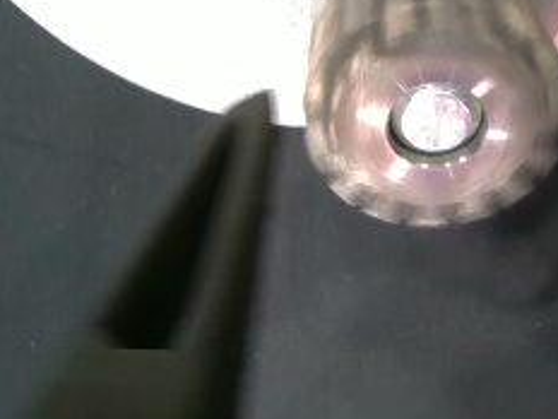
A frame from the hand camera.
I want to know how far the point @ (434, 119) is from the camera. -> Looks like 10.5 centimetres.
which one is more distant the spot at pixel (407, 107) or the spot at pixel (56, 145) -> The spot at pixel (56, 145) is the farther one.
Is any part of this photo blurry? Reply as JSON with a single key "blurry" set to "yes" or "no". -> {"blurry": "yes"}
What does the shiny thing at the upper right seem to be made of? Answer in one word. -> metal
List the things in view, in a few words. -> ridged silver cylinder, round white object, dark gripper finger, dark surface
